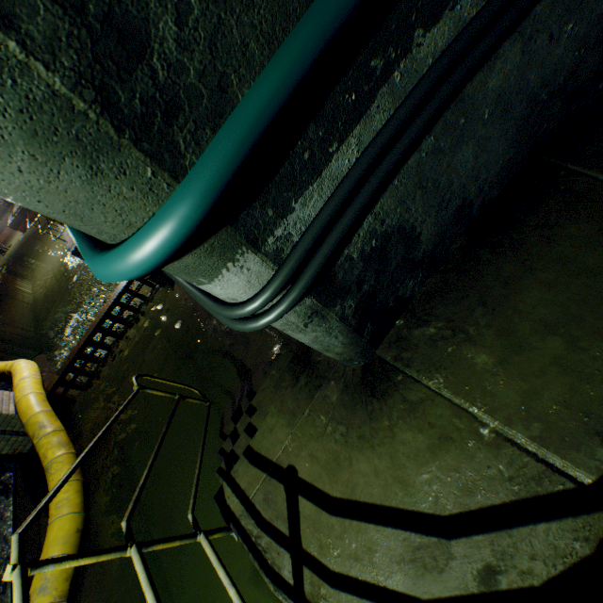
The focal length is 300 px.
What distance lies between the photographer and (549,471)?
1388 mm

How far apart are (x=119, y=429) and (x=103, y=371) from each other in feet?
5.65

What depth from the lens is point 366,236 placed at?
4.97 ft

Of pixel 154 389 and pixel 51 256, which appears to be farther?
pixel 51 256

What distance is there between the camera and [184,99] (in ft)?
2.55

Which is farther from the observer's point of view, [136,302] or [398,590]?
[136,302]

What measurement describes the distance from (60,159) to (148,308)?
236 inches

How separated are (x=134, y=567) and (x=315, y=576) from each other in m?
3.13

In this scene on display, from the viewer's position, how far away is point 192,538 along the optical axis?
1.89 m

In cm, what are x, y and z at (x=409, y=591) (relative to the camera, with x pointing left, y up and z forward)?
(-53, -142, 148)

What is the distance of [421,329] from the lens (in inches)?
78.3

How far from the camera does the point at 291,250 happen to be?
1235mm

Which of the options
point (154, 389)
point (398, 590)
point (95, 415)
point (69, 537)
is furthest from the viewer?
point (95, 415)

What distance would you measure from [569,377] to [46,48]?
2.20 metres

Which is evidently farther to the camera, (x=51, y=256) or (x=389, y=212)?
(x=51, y=256)

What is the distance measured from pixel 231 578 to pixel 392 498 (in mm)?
1034

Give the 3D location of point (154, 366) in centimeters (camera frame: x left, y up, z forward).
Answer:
(261, -114, 533)

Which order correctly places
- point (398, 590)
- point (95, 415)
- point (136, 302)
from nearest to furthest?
point (398, 590) → point (95, 415) → point (136, 302)

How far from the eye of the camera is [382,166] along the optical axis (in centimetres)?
127

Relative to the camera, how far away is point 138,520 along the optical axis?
3828 millimetres

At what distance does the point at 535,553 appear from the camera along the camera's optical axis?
1.31 metres

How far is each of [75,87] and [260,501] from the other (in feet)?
7.76

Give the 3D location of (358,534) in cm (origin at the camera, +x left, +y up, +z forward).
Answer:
(-32, -131, 170)
